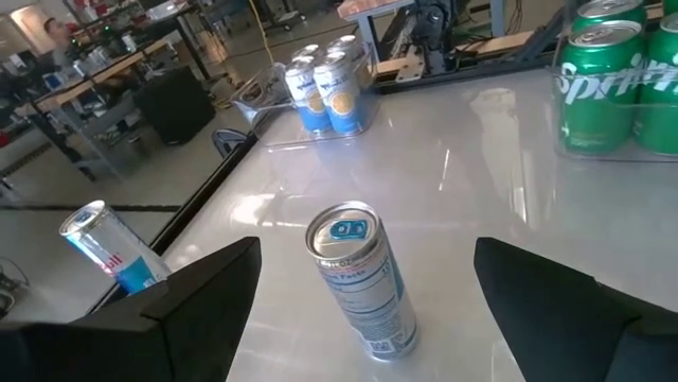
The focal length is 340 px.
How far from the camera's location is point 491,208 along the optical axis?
372 mm

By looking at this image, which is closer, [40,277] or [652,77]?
[652,77]

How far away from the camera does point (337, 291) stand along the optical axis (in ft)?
0.75

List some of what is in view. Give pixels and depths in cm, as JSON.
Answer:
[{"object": "slim silver-blue can", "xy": [360, 278], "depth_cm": 21.9}]

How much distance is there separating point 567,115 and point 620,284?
18.4 cm

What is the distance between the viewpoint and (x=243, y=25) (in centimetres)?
514.5

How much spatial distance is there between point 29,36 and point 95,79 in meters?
0.77

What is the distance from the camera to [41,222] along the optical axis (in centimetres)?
324.5

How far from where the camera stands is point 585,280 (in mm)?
75

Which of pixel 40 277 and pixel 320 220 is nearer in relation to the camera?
pixel 320 220

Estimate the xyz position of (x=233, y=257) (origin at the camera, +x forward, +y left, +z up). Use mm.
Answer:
(87, 28, -16)

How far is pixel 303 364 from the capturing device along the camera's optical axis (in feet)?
1.01

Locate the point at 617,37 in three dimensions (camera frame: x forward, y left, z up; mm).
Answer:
(307, -249, 141)

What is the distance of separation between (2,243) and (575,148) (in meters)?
4.40

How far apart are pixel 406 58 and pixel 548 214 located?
51.3 cm

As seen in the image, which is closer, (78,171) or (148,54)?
(148,54)

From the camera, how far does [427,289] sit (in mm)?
324

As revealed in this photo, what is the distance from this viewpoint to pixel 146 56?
342.6 cm
